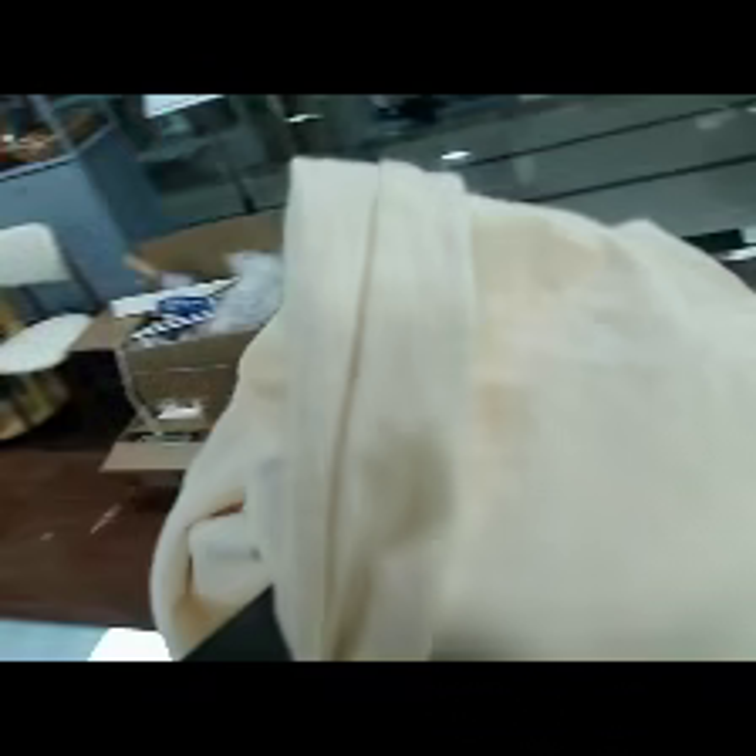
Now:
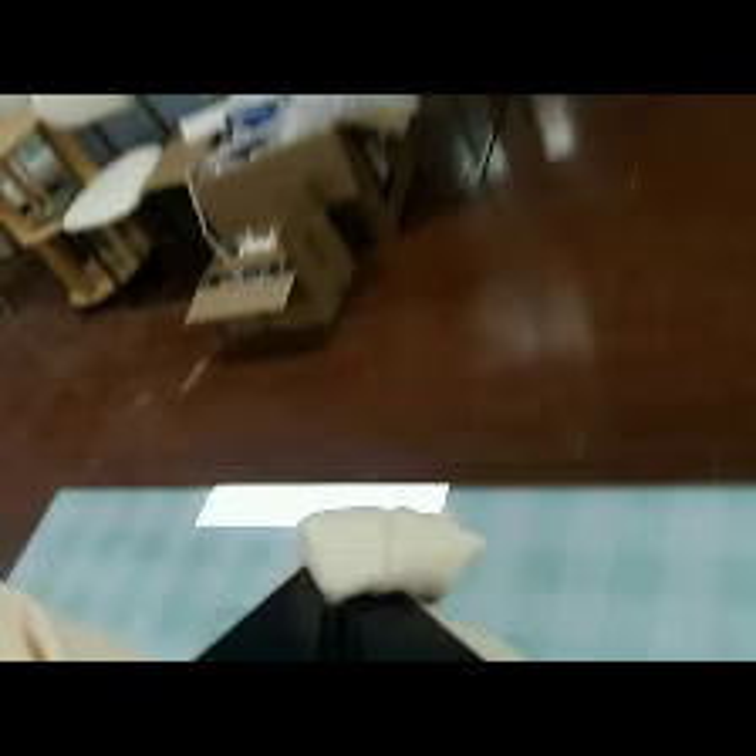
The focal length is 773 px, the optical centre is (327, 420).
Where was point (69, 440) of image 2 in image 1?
out of view
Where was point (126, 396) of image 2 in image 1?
[26, 534]
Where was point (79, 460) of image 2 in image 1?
out of view
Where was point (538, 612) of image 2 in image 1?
out of view
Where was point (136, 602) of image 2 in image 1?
out of view
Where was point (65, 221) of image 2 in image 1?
out of view
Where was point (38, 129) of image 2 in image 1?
out of view
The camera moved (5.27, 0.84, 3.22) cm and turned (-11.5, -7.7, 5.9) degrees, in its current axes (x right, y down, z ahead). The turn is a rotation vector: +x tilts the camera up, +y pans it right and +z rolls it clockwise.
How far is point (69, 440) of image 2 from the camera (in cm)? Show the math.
Match in image 1: out of view, so can't triangulate
Depth by eye: about 209.1 cm
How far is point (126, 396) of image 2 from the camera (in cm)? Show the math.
Match in image 1: (26, 534)
Lens distortion: small
With the camera's turn undone = (26, 534) rotated by (11.5, 7.7, -5.9) degrees = (148, 400)
Parallax in x = 148 - 126 = 22 px
Pixels from centre = 148 - 327 = -179 px
Depth = (focal length * move right - pixels from centre * move ahead) / parallax = (773 * 5.27 - (-179) * 3.22) / 22 = (4073.71 - (-576.38)) / 22 = 4650.09 / 22 = 211.4 cm
